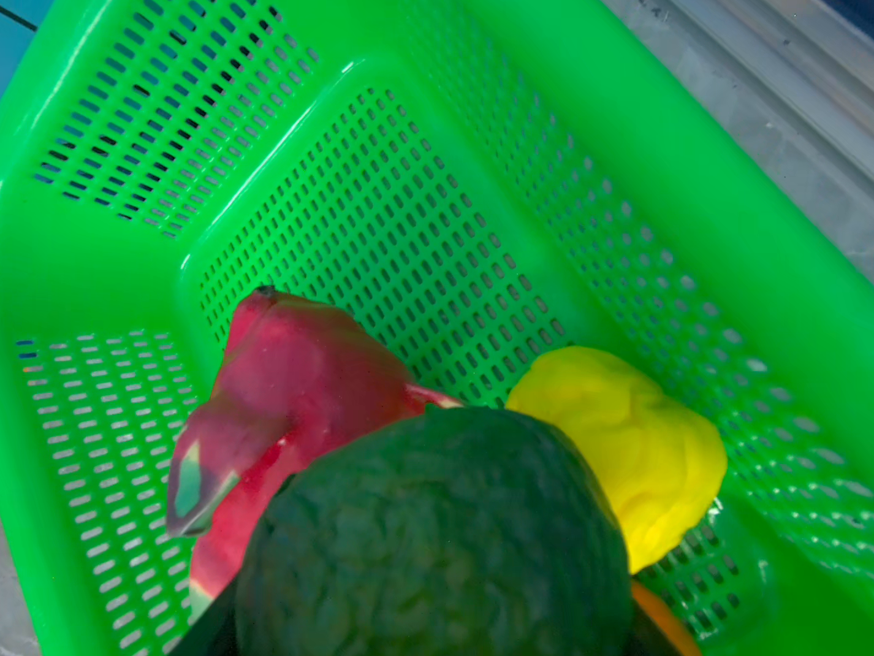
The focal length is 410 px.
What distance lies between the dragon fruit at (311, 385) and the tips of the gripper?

It's 2.3 in.

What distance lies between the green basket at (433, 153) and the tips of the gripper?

It's 6.8 in.

